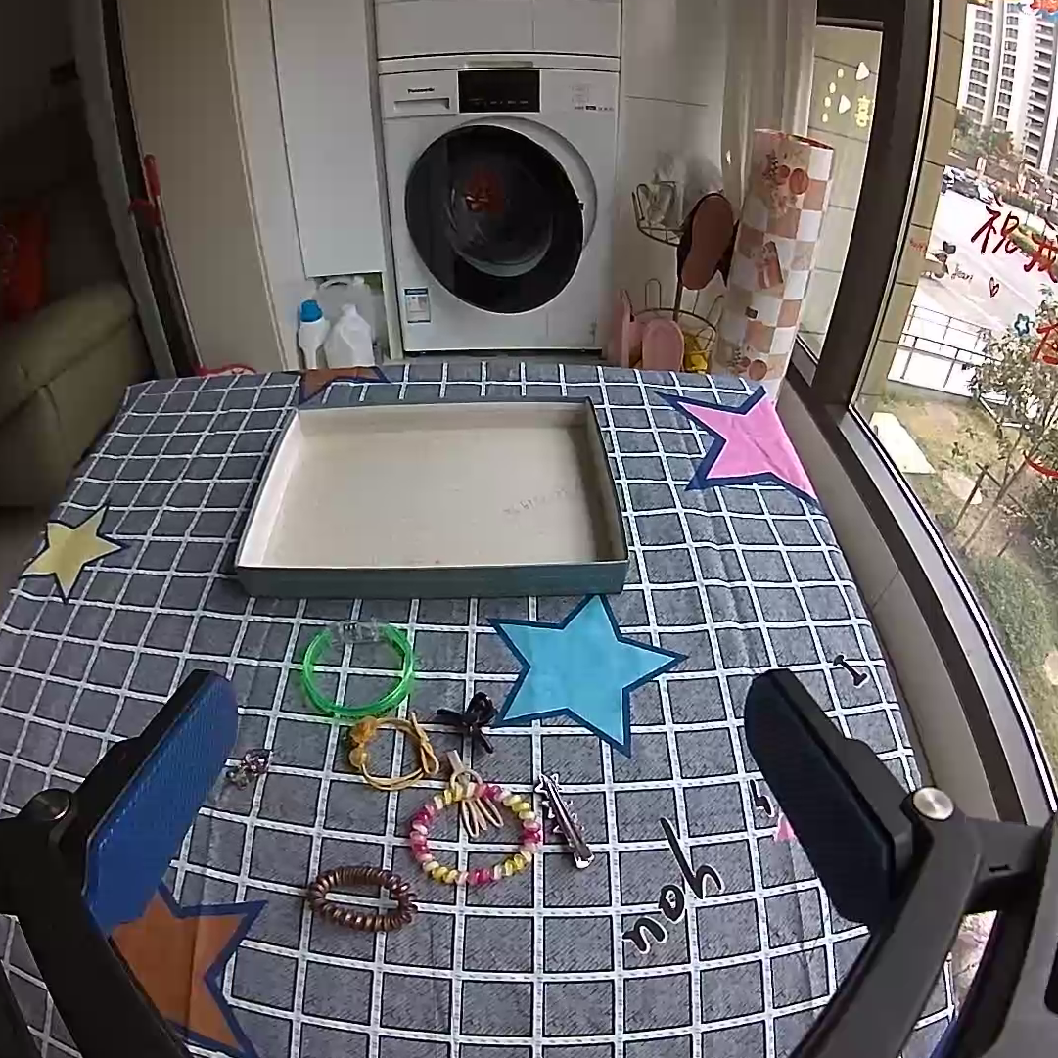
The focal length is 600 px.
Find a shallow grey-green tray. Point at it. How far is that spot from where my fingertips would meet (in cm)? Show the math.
Where the fingertips would meet: at (492, 670), depth ≈ 12.9 cm
Shallow grey-green tray: at (376, 496), depth ≈ 52.1 cm
Ahead = object depth - fingertip depth = 52.1 - 12.9 = 39.2 cm
Right of the fingertips ≈ -9.8 cm
Down from the fingertips ≈ -4.4 cm
Straight-line distance = √(ahead² + right² + down²) = √(39.2² + (-9.8)² + (-4.4)²) = 40.6 cm
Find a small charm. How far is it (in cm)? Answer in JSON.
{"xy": [566, 819], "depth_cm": 31.2}
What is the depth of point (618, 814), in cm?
31.8
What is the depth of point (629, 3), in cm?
105.8
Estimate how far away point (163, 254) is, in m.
1.15
